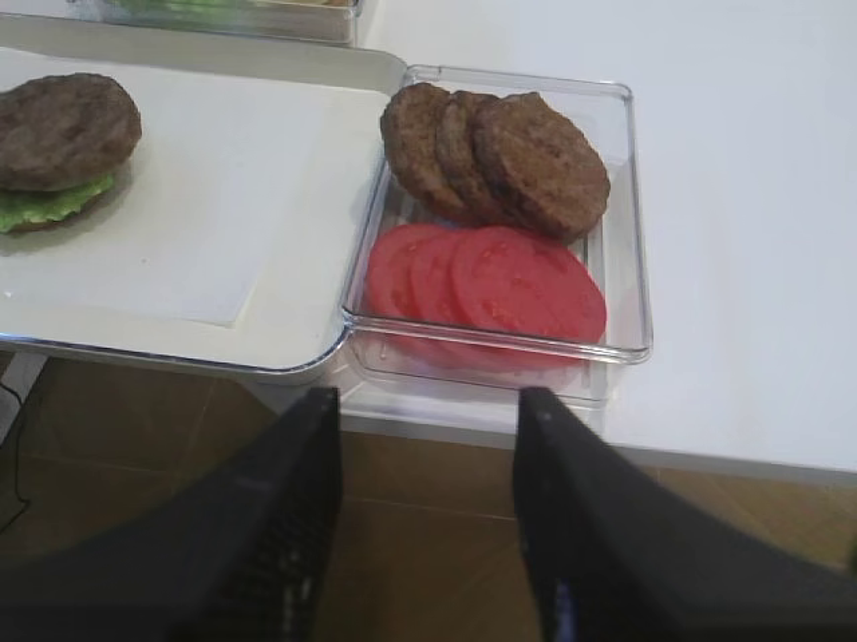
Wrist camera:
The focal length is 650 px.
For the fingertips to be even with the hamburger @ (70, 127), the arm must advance 26 centimeters.
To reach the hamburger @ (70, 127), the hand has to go left.
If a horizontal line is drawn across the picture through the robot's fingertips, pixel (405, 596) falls below it.
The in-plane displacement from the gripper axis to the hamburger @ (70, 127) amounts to 19 centimeters to the left and 3 centimeters up.
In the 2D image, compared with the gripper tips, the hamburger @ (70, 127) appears higher.
